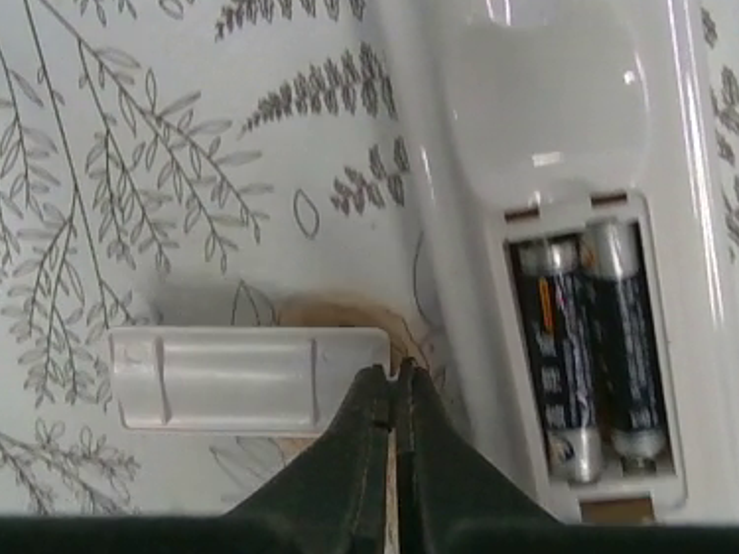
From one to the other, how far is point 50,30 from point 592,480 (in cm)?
13.3

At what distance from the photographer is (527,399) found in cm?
13.1

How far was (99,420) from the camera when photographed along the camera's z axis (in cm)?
18.0

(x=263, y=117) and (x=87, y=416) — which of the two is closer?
(x=263, y=117)

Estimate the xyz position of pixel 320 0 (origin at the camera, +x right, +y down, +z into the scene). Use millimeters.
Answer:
(-9, -50, 140)

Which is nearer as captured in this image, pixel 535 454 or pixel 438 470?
pixel 438 470

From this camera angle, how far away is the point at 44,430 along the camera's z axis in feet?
0.607

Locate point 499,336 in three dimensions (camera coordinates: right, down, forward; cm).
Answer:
(2.2, 1.0, 13.0)

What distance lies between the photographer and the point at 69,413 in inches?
7.15

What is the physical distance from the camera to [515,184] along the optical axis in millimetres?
120

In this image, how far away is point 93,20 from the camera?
15.2cm

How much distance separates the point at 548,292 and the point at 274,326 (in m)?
0.061

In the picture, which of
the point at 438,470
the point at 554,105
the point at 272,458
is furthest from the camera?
the point at 272,458

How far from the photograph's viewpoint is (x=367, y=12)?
139 millimetres

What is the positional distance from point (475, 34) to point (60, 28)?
8.6 centimetres

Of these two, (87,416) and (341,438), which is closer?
(341,438)

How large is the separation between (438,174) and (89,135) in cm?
7.7

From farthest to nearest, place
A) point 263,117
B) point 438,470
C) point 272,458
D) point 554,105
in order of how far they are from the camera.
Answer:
point 272,458 → point 263,117 → point 554,105 → point 438,470

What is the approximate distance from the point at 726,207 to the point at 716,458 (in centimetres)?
4.3

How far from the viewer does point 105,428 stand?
180mm

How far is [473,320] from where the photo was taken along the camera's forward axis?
0.429 feet

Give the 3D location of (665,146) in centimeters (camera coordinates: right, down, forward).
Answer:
(4.5, -2.0, 11.5)
